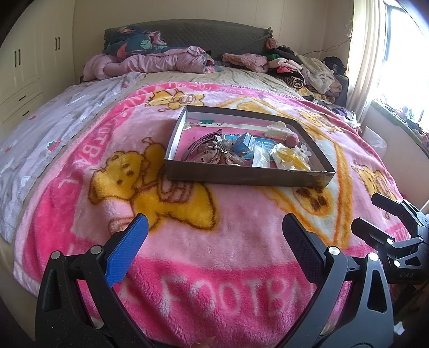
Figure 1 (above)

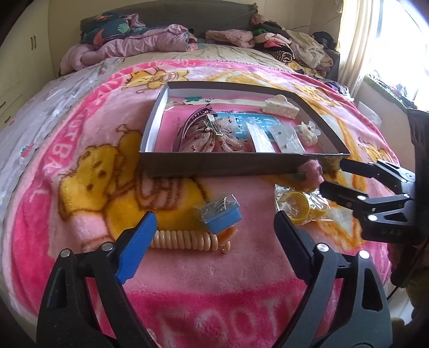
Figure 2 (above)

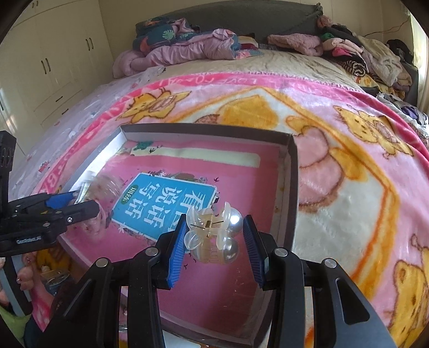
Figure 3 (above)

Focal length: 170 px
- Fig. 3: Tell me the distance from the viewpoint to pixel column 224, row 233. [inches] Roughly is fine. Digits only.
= 4
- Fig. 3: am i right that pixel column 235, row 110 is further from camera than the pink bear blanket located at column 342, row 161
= yes
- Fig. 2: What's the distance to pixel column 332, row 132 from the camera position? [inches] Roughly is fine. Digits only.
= 9
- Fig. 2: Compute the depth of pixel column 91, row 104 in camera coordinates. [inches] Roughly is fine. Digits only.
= 12
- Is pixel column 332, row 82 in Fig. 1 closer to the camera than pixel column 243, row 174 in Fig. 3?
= no
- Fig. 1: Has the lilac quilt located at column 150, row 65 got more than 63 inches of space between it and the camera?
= no
